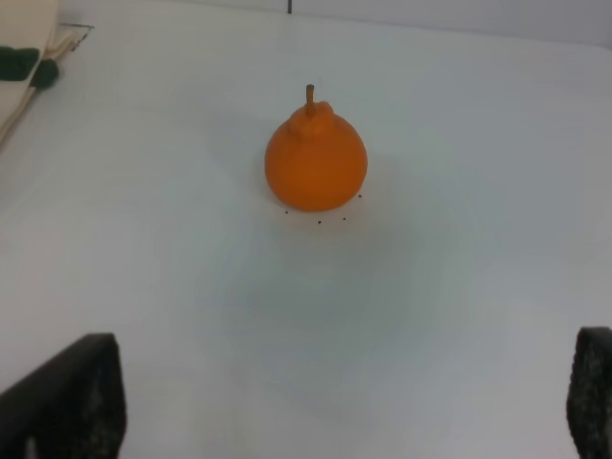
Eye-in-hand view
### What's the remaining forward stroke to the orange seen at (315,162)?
308 millimetres.

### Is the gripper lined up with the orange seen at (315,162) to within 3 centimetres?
No.

